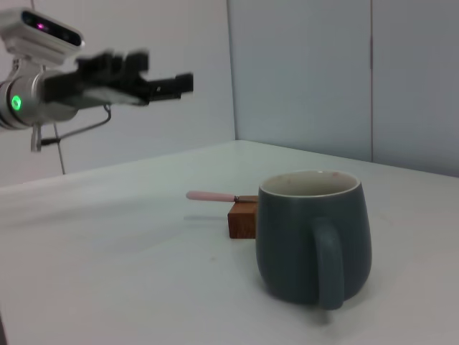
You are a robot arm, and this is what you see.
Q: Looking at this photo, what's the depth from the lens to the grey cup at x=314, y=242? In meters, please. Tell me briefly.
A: The grey cup at x=314, y=242 sits 0.301 meters from the camera.
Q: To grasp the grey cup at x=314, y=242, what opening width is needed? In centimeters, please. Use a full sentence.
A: The span of the grey cup at x=314, y=242 from edge to edge is 8.6 centimeters.
